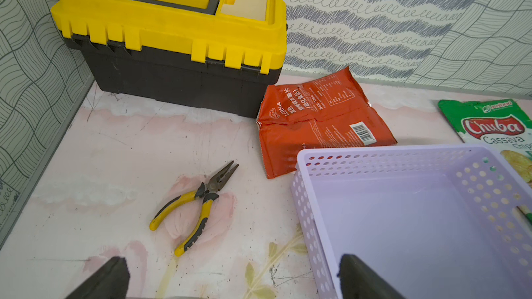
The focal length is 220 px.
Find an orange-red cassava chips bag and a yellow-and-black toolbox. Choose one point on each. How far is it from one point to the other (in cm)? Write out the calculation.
Orange-red cassava chips bag: pixel (318, 113), depth ≈ 46.6 cm
Yellow-and-black toolbox: pixel (179, 36), depth ≈ 32.4 cm
Gap in the image plane ≈ 27.1 cm
Depth gap = 46.6 − 32.4 = 14.2 cm
Distance = √(gap in the image plane² + depth gap²) = √(27.1² + 14.2²) = 30.6 cm
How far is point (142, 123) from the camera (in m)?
0.424
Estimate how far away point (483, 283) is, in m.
0.316
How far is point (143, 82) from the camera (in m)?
0.420
